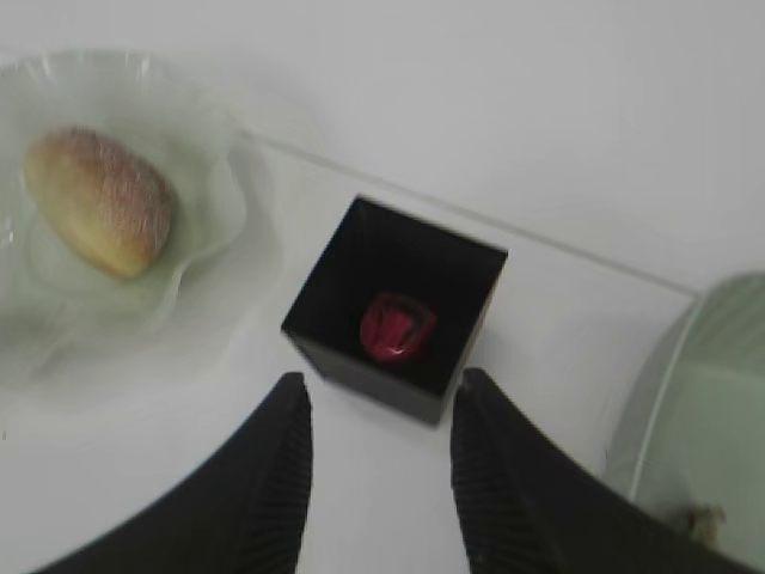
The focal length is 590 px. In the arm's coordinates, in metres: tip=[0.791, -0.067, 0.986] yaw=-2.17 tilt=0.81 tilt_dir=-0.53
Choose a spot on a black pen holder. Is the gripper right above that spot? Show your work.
Black pen holder: at (412, 245)
Where the gripper would land: (401, 458)
Error right in the image: about 0.010 m
Error up in the image: about 0.090 m
Image right, in the arm's axes = (cos(yaw), sin(yaw)) = (cos(-2.17), sin(-2.17)) = (-0.564, -0.826)
Image up, in the arm's axes = (-sin(yaw), cos(yaw)) = (0.826, -0.564)
Move = error right * image right + error up * image up = 0.010 * (-0.564, -0.826) + 0.090 * (0.826, -0.564) = (0.069, -0.059) m
New position = tip + move = (0.791, -0.067) + (0.069, -0.059) = (0.860, -0.126) m
Distance to move = sqrt(0.069^2 + (-0.059)^2) = 0.091 m
Lined up (within 0.02 m)? 0.091 >= 0.02, so no
